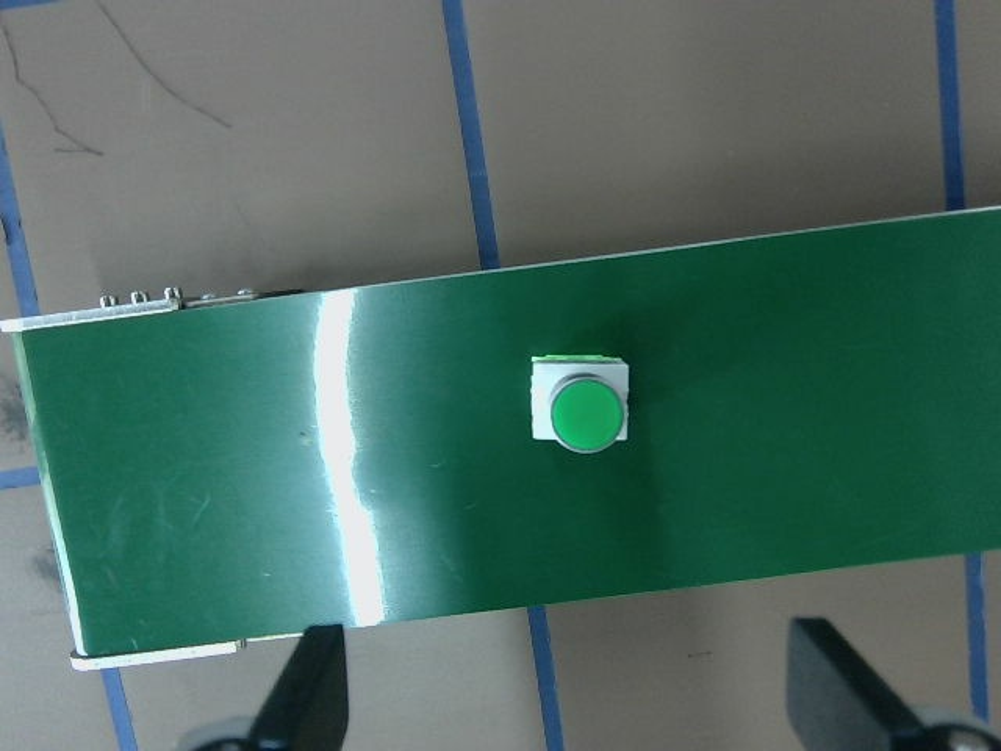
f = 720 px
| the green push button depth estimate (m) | 0.268 |
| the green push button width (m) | 0.026 |
